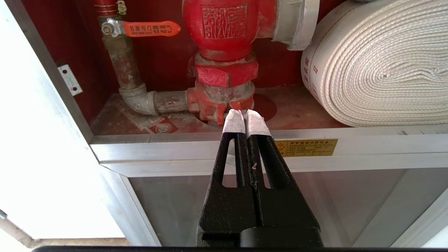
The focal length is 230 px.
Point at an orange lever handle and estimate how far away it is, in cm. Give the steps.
Position in the image: (165, 28)
Endpoints: (124, 29), (180, 28)
Span in pixels = √((180 - 124)² + (29 - 28)²) = 56 px
True span ≈ 7.1 cm
Distance = focal length × true span / span in pixels = 230 × 7.1 / 56 = 29.2 cm
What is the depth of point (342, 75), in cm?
30.4
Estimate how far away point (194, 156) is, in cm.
34.5
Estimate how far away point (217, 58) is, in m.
0.300
